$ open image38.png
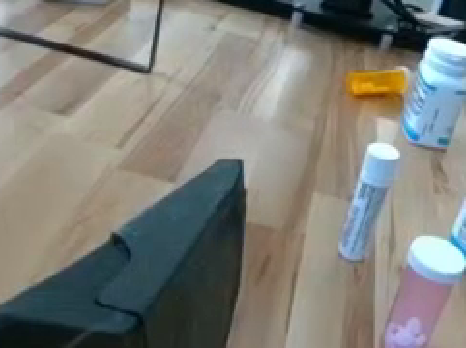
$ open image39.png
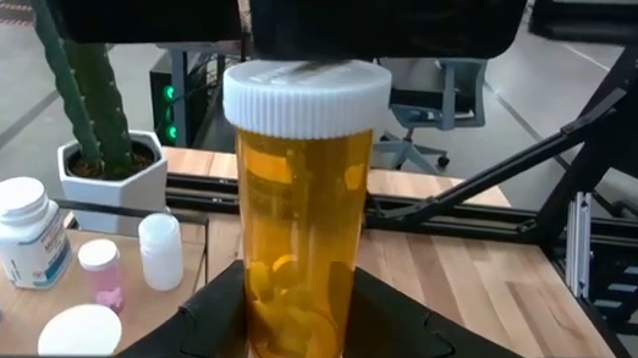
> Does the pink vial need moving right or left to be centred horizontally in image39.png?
Right.
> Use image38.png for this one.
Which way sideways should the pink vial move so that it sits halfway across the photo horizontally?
Left.
